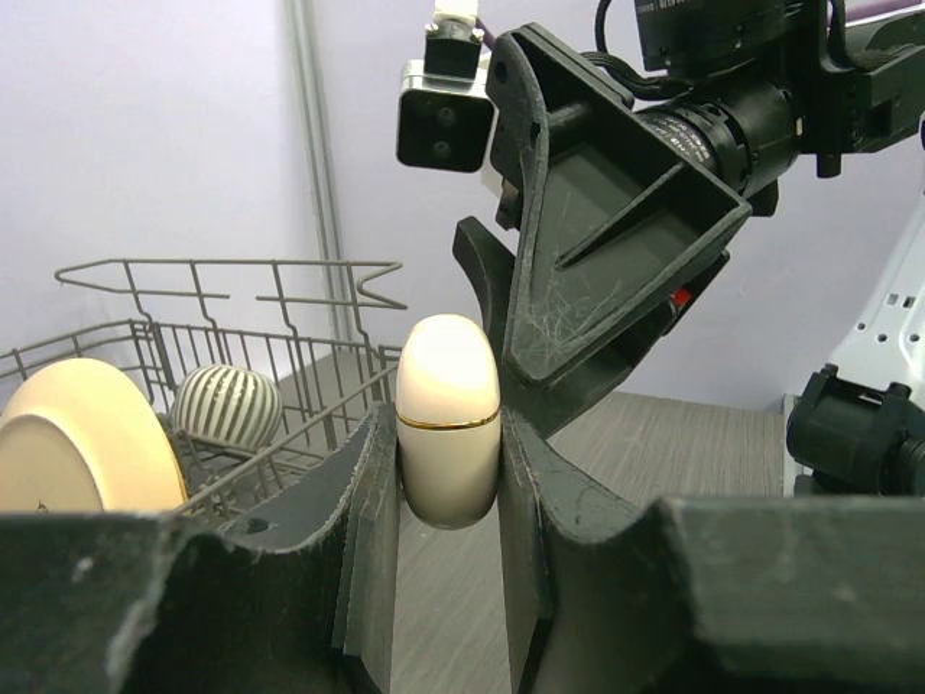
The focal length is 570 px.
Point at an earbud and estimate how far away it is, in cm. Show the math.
Location: (448, 398)
Endpoints: (445, 315), (452, 527)
Apparent size = sqrt((452 - 445)**2 + (527 - 315)**2) = 212 px
True size ~ 4.6 cm
Distance from the camera = focal length * true size / apparent size = 570 * 4.6 / 212 = 12.4 cm
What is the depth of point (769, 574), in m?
0.032
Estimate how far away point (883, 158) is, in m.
0.603
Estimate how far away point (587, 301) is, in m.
0.150
